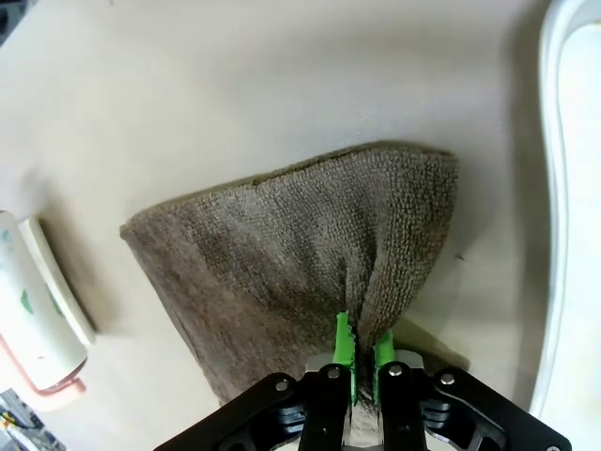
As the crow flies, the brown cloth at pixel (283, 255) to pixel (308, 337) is 4.3 centimetres.
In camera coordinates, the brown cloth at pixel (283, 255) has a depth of 14.1 centimetres.
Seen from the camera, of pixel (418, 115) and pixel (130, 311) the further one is pixel (130, 311).
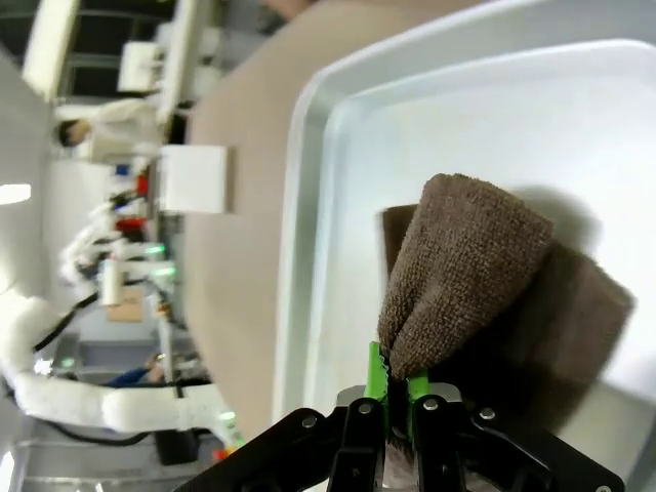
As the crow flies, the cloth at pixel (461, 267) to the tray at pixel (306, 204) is 20.7 centimetres.
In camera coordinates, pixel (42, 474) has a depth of 231.4 centimetres.
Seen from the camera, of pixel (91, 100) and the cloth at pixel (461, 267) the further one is pixel (91, 100).
